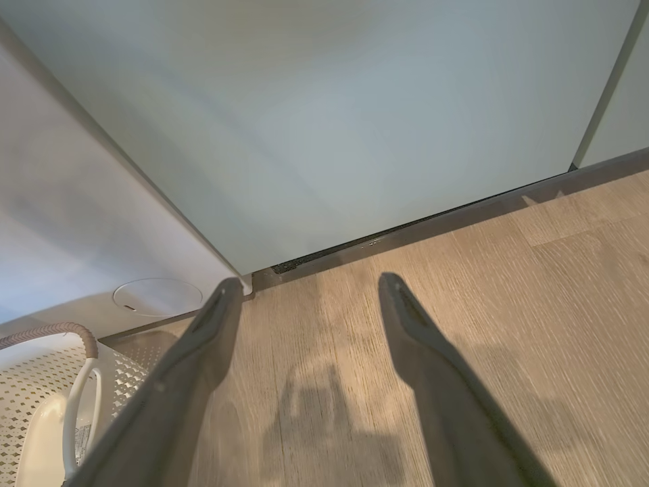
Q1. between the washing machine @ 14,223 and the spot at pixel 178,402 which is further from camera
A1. The washing machine @ 14,223.

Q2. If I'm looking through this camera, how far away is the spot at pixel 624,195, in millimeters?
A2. 452 mm.

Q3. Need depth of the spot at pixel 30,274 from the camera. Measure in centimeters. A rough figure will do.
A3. 34 cm.

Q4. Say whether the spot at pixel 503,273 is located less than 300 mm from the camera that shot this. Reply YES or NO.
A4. NO.

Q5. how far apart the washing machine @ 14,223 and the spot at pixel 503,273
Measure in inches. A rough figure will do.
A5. 21 in.

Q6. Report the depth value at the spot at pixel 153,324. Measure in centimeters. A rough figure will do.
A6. 51 cm.

